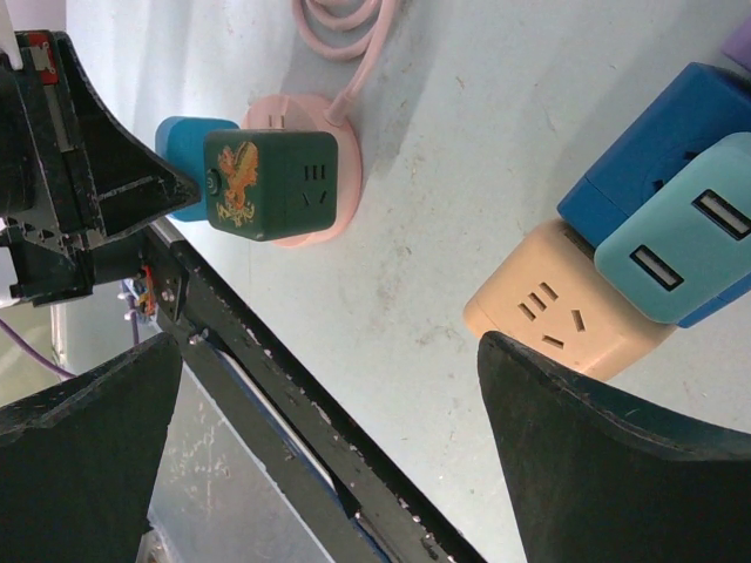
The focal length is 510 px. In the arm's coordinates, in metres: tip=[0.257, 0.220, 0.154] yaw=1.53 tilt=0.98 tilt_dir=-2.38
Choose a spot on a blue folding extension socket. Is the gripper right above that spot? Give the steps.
Blue folding extension socket: pixel (703, 110)
Going straight down, the gripper lands at: (483, 287)
Offset right in the image ≈ 0.063 m
Offset up in the image ≈ 0.065 m
Image right, in the arm's axes = (cos(yaw), sin(yaw)) = (cos(1.53), sin(1.53)) = (0.041, 0.999)
Image up, in the arm's axes = (-sin(yaw), cos(yaw)) = (-0.999, 0.041)
Move = offset right × image right + offset up × image up = 0.063 × (0.041, 0.999) + 0.065 × (-0.999, 0.041) = (-0.062, 0.066) m
Goal = tip + move = (0.257, 0.220) + (-0.062, 0.066) = (0.195, 0.286) m
Distance to move = √((-0.062)² + 0.066²) = 0.091 m
Lined up (within 0.02 m)? 0.091 ≥ 0.02, so no
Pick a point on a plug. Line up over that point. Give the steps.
Plug: pixel (547, 302)
Going straight down, the gripper lands at: (483, 287)
Offset right in the image ≈ 0.028 m
Offset up in the image ≈ 0.000 m
Image right, in the arm's axes = (cos(yaw), sin(yaw)) = (cos(1.53), sin(1.53)) = (0.041, 0.999)
Image up, in the arm's axes = (-sin(yaw), cos(yaw)) = (-0.999, 0.041)
Move = offset right × image right + offset up × image up = 0.028 × (0.041, 0.999) + 0.000 × (-0.999, 0.041) = (0.001, 0.028) m
Goal = tip + move = (0.257, 0.220) + (0.001, 0.028) = (0.258, 0.248) m
Distance to move = √(0.001² + 0.028²) = 0.028 m
Lined up before the move (within 0.02 m)? 0.028 ≥ 0.02, so no
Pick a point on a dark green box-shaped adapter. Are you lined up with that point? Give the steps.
Dark green box-shaped adapter: pixel (271, 167)
Going straight down, the gripper lands at: (483, 287)
Offset right in the image ≈ -0.109 m
Offset up in the image ≈ 0.046 m
Image right, in the arm's axes = (cos(yaw), sin(yaw)) = (cos(1.53), sin(1.53)) = (0.041, 0.999)
Image up, in the arm's axes = (-sin(yaw), cos(yaw)) = (-0.999, 0.041)
Move = offset right × image right + offset up × image up = -0.109 × (0.041, 0.999) + 0.046 × (-0.999, 0.041) = (-0.050, -0.107) m
Goal = tip + move = (0.257, 0.220) + (-0.050, -0.107) = (0.207, 0.113) m
Distance to move = √((-0.050)² + (-0.107)²) = 0.118 m
Lined up (within 0.02 m)? 0.118 ≥ 0.02, so no
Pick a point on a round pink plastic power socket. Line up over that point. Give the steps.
Round pink plastic power socket: pixel (278, 112)
Going straight down, the gripper lands at: (483, 287)
Offset right in the image ≈ -0.169 m
Offset up in the image ≈ 0.077 m
Image right, in the arm's axes = (cos(yaw), sin(yaw)) = (cos(1.53), sin(1.53)) = (0.041, 0.999)
Image up, in the arm's axes = (-sin(yaw), cos(yaw)) = (-0.999, 0.041)
Move = offset right × image right + offset up × image up = -0.169 × (0.041, 0.999) + 0.077 × (-0.999, 0.041) = (-0.084, -0.166) m
Goal = tip + move = (0.257, 0.220) + (-0.084, -0.166) = (0.173, 0.054) m
Distance to move = √((-0.084)² + (-0.166)²) = 0.186 m
Lined up before the move (within 0.02 m)? 0.186 ≥ 0.02, so no
